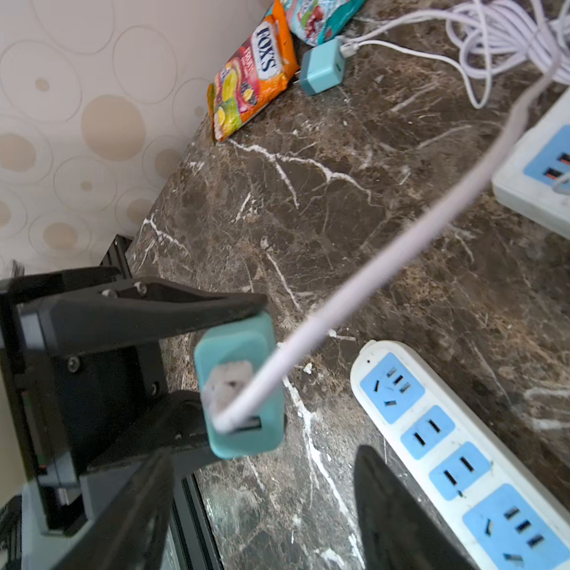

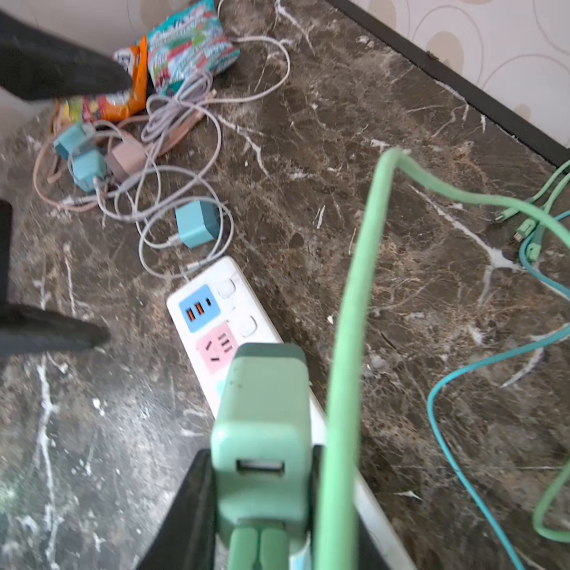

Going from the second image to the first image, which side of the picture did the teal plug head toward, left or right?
right
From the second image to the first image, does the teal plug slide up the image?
yes
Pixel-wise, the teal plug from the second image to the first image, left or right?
right
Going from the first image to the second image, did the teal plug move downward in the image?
yes
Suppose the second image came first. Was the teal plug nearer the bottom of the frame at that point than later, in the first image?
yes
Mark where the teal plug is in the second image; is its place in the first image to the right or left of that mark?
right
